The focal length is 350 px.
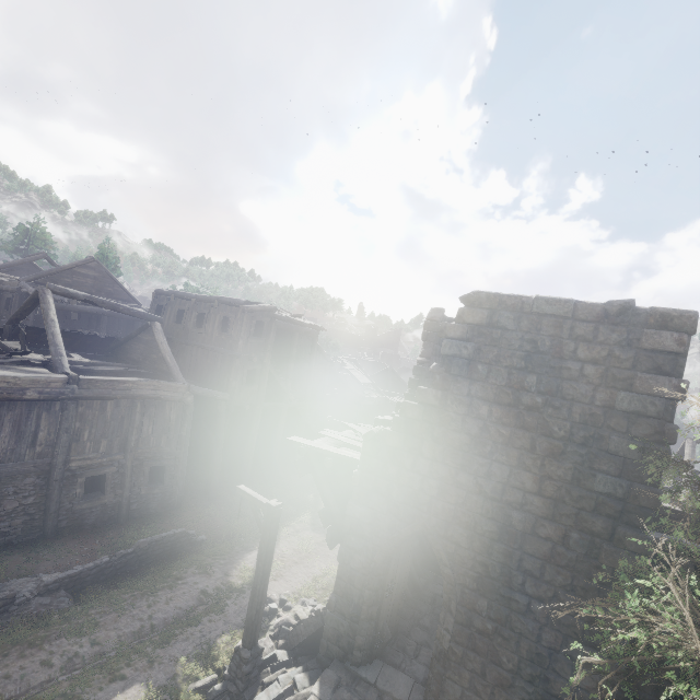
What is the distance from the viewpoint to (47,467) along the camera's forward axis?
1230 centimetres

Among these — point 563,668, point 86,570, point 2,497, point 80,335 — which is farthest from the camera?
point 80,335

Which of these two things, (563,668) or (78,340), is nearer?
(563,668)

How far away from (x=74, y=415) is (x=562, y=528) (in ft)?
51.1

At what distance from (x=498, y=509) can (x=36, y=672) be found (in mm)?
10991

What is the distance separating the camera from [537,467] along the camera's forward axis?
290 inches

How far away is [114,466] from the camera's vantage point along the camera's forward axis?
46.3ft

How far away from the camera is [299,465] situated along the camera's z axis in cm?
978

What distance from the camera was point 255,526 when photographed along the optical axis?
1681cm

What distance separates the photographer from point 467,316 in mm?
8156

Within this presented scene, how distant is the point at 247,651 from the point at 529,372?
9332 millimetres

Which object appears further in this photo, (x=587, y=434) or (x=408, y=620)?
(x=408, y=620)

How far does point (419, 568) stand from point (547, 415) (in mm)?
7855

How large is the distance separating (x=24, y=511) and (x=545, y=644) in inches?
624

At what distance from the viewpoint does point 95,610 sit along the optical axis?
9867mm

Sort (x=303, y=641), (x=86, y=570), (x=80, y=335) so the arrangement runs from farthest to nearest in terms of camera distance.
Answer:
1. (x=80, y=335)
2. (x=86, y=570)
3. (x=303, y=641)

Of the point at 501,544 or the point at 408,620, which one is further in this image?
the point at 408,620

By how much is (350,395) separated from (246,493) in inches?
934

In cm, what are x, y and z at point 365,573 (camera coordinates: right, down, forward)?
(40, 565, 884)

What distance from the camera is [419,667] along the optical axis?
920 cm

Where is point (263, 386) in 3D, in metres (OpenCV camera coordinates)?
(-5.19, 2.19, 20.91)

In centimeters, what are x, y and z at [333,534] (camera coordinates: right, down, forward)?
(-46, 500, 949)

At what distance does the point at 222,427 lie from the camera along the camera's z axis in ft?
60.0
